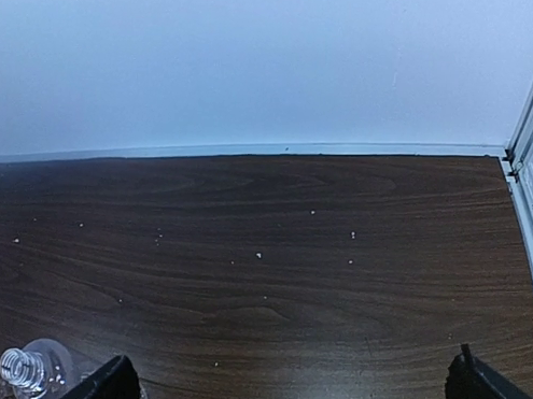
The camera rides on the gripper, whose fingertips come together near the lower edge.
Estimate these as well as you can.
Tell me how the hand must move, in its own frame, to be at the bottle at column 43, row 370. Measure in inches.
=> It needs 7.1 inches left, 4.6 inches down and 2.7 inches forward.
